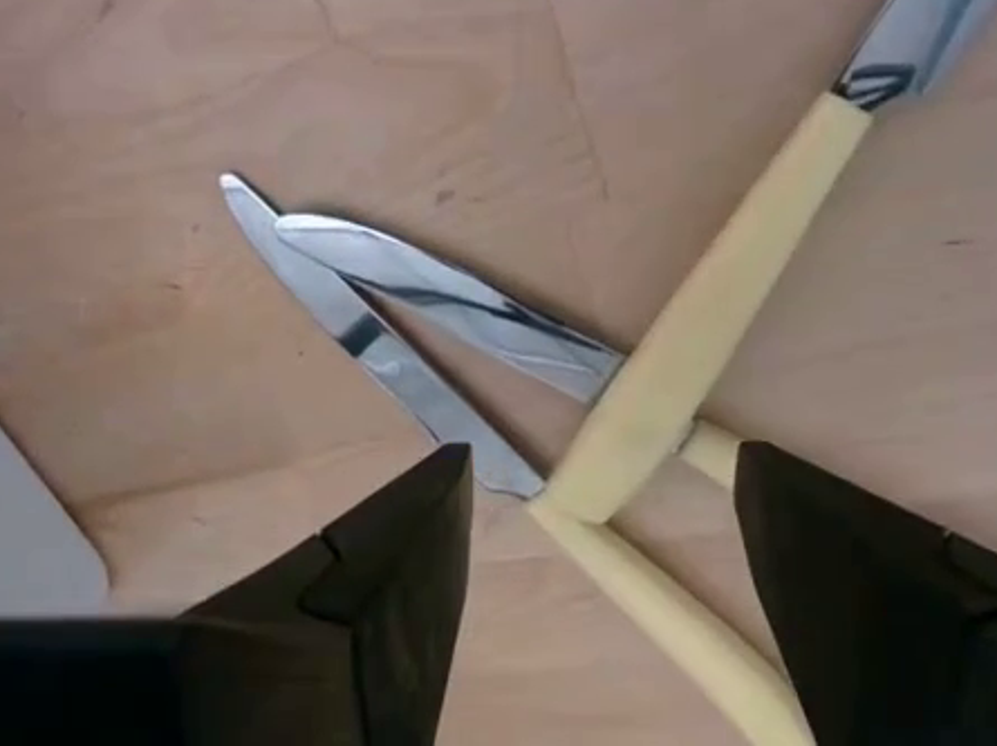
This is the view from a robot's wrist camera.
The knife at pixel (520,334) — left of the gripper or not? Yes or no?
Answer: Yes
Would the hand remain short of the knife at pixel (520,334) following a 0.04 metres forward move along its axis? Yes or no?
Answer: Yes
